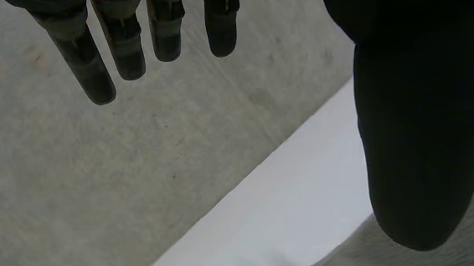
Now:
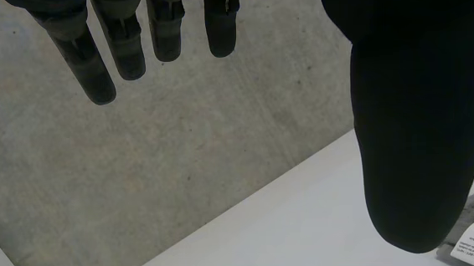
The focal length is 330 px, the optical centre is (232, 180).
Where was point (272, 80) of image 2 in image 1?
[242, 60]
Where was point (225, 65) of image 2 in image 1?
[190, 51]
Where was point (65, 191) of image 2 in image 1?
[46, 213]
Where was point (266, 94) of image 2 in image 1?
[238, 75]
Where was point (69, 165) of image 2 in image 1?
[43, 185]
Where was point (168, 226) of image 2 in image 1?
[161, 229]
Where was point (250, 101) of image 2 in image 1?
[223, 85]
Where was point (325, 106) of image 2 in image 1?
[300, 78]
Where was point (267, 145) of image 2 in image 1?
[248, 128]
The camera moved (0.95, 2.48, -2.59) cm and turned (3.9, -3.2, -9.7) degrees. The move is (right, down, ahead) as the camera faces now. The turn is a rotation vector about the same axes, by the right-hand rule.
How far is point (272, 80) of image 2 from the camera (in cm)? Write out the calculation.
Same point in image 1: (242, 60)
Lens distortion: small
Corrected for the turn = (242, 60) rotated by (-3.9, 3.2, 9.7) degrees = (278, 89)
Disparity in y = 89 - 80 = 9 px, too small to triangulate
Estimated depth ≈ 69.4 cm
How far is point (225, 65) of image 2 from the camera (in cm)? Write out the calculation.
Same point in image 1: (190, 51)
Lens distortion: small
Corrected for the turn = (190, 51) rotated by (-3.9, 3.2, 9.7) degrees = (229, 73)
Disparity in y = 73 - 65 = 8 px, too small to triangulate
Estimated depth ≈ 66.7 cm
